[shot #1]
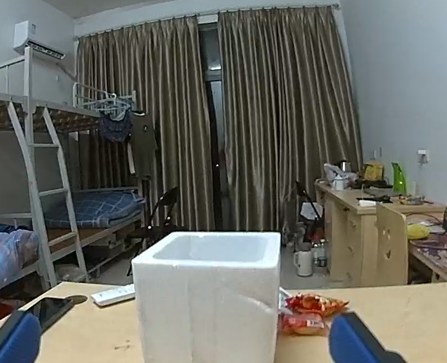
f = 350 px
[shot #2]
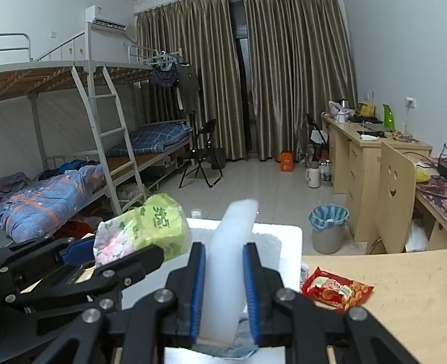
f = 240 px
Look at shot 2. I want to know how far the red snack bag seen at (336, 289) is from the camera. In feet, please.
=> 1ft
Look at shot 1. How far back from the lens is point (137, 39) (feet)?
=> 13ft
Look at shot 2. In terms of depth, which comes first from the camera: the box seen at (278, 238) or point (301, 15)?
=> The box seen at (278, 238)
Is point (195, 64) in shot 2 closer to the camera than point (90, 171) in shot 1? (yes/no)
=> Yes
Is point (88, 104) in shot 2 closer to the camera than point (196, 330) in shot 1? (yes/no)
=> No
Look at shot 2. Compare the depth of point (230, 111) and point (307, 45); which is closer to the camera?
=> Point (307, 45)
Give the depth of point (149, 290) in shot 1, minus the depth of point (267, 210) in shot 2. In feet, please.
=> -6ft
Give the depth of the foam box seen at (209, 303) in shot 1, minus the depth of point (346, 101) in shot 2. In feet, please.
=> -8ft
